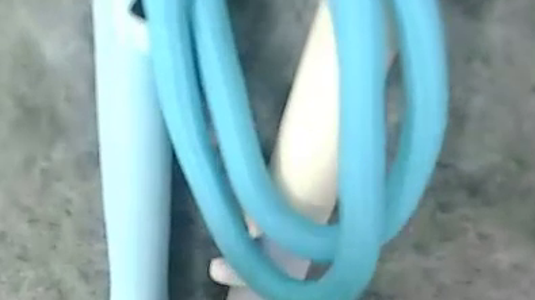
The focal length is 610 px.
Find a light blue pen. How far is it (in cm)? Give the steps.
Location: (133, 137)
Edges: (97, 133), (164, 129)
Apparent size = sqrt((164 - 97)^2 + (133 - 129)^2) = 67 px
True size: about 1.1 cm
Distance from the camera = focal length * true size / apparent size = 610 * 1.1 / 67 = 10.0 cm
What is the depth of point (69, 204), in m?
0.110
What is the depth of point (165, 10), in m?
0.081
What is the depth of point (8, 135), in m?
0.102
